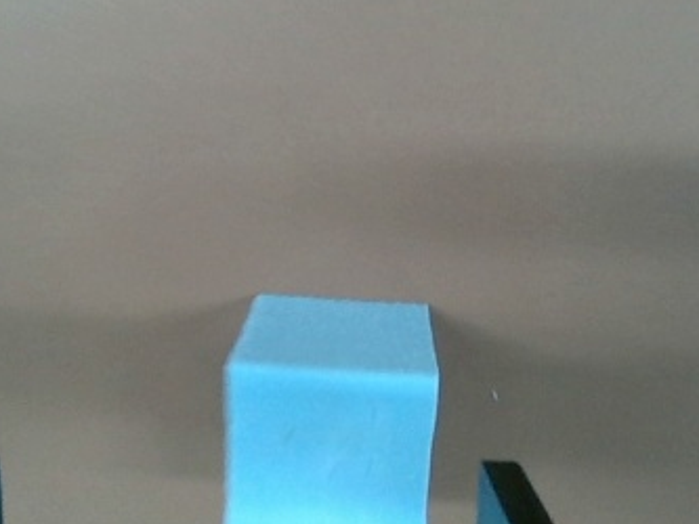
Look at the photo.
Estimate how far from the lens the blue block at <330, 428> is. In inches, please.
approximately 9 in

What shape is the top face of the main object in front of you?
Four-sided, roughly square

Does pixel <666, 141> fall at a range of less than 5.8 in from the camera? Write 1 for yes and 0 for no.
0

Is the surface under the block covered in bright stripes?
No, the surface is a plain greyish-brown with only soft shadows on it.

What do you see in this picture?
A light blue block sits on a plain greyish-brown surface, with part of a dark-tipped gripper finger showing at the bottom right edge.

